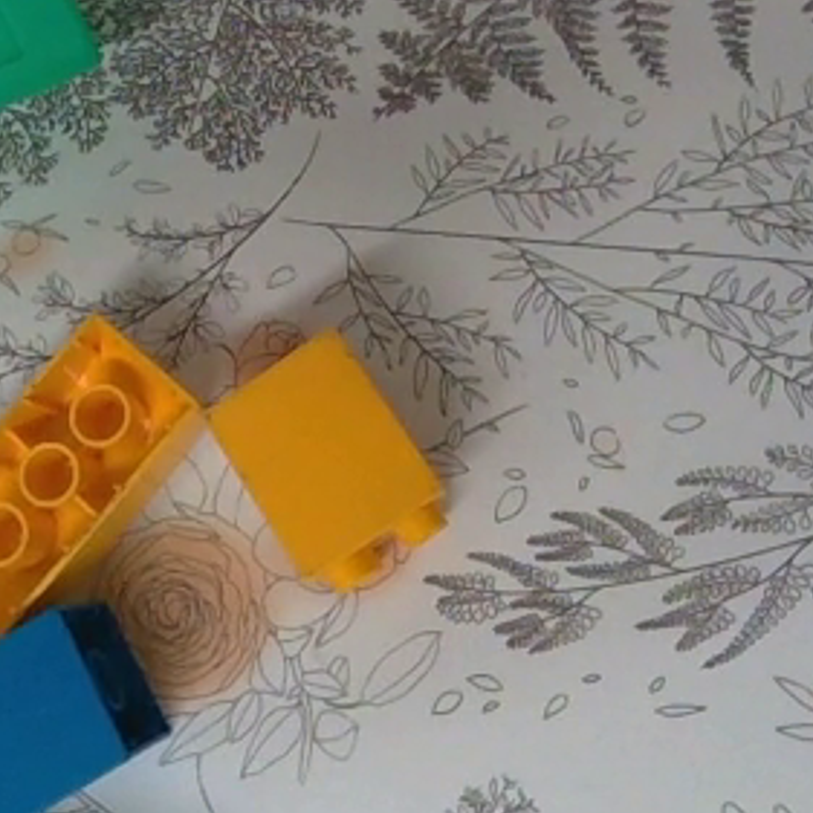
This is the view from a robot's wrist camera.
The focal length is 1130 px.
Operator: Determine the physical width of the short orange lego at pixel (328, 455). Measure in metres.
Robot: My estimate is 0.031 m.
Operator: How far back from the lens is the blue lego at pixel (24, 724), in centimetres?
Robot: Around 21.2 cm.
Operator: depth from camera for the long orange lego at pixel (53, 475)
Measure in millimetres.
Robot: Somewhere near 242 mm.
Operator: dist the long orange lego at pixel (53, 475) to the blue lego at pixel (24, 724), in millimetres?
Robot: I'd say 51 mm.
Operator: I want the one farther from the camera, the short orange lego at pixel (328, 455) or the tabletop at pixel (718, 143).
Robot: The tabletop lies farther out.
